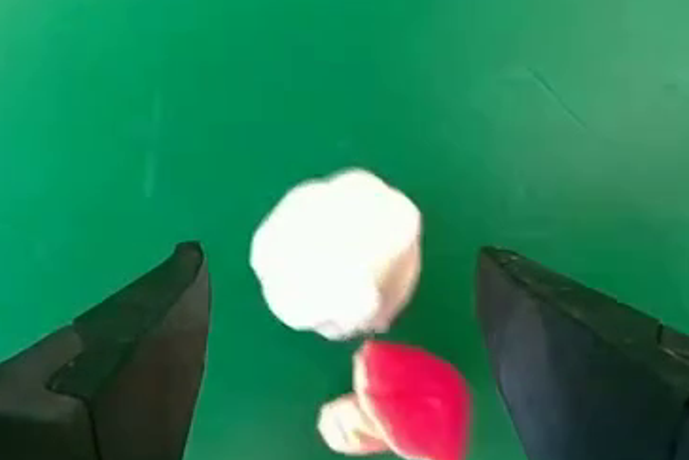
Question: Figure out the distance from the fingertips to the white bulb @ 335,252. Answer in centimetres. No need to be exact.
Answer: 3 centimetres

